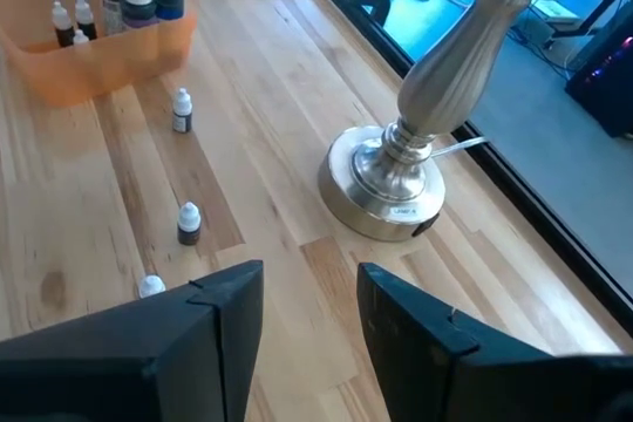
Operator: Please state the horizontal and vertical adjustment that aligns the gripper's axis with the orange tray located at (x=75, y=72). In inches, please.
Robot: 8 in to the left; 2 in up
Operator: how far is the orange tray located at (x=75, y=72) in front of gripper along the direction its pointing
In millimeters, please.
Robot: 288 mm
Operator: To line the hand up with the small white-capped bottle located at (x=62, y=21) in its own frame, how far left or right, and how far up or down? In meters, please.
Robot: 0.23 m to the left; 0.10 m up
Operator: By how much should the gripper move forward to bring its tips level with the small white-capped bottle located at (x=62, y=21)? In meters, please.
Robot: 0.32 m
